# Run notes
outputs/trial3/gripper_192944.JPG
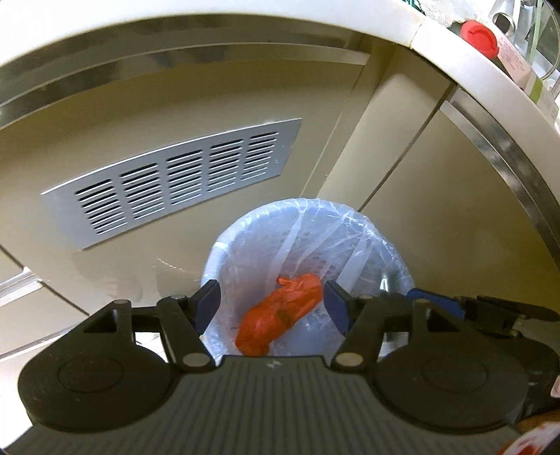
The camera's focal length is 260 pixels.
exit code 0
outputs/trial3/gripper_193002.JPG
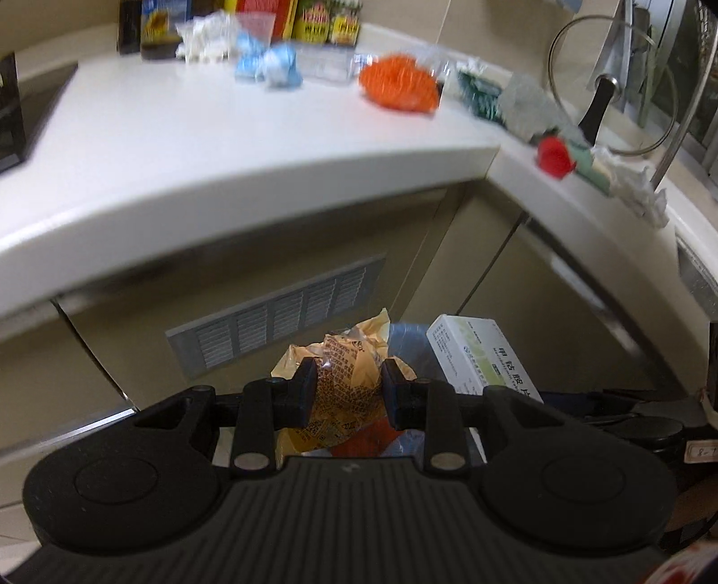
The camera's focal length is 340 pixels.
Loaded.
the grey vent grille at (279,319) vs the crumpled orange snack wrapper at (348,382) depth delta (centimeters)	18
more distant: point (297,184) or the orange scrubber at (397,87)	orange scrubber at (397,87)
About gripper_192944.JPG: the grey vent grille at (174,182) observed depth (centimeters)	21
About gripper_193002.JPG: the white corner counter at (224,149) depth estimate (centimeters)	17
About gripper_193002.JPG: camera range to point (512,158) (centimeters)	28
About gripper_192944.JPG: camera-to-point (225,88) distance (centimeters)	16
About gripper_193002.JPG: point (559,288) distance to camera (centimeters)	30
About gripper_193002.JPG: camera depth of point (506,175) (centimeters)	29
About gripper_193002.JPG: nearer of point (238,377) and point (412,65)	point (412,65)
